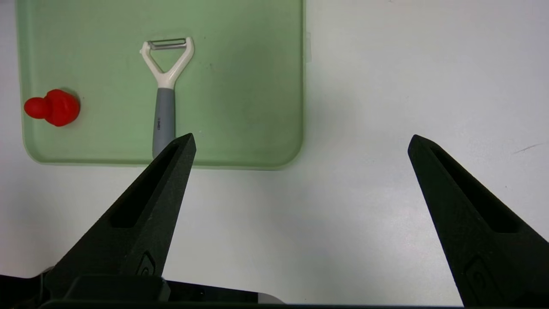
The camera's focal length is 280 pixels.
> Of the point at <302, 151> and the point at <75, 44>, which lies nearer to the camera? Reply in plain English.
The point at <302, 151>, I think.
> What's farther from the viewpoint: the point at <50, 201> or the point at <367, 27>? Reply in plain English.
The point at <50, 201> is the more distant one.
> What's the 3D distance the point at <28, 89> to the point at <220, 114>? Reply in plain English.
Straight line: 28.7 cm.
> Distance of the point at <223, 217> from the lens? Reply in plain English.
It's 31.9 cm away.
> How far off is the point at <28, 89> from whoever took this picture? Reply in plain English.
Its depth is about 37.7 cm.
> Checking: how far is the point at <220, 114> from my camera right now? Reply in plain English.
31.2 cm.
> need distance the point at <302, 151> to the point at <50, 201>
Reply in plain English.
I get 35.7 cm.
